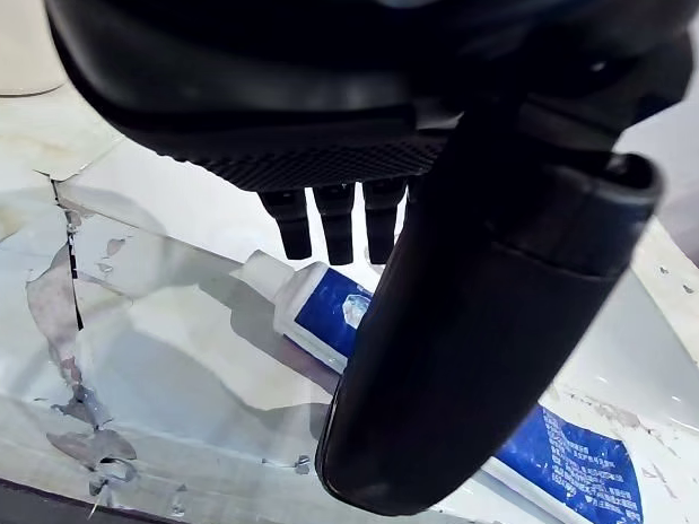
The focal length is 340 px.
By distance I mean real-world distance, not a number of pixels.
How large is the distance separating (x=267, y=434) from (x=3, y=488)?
0.104 m

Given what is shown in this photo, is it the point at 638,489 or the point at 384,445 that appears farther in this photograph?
the point at 638,489

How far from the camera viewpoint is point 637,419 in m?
0.199

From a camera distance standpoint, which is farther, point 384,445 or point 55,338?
point 55,338

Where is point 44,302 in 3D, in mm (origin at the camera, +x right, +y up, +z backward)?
(-110, -15, -128)

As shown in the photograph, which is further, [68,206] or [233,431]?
[68,206]

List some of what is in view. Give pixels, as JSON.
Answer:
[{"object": "tube", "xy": [325, 311]}]

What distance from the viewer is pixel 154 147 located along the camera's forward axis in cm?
6.3

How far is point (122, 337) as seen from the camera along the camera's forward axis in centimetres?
13.0

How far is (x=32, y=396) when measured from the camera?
4.23 inches

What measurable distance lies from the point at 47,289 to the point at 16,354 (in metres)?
0.027

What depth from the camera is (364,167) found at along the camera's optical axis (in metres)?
0.073

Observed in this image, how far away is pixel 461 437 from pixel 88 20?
80 mm

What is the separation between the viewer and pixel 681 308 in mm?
381

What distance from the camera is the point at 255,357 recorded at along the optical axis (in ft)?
0.477

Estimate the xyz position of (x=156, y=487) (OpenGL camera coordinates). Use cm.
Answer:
(-6.1, -7.1, -10.8)

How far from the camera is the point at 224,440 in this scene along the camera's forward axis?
11.9 centimetres

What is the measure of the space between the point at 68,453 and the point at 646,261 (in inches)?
23.05
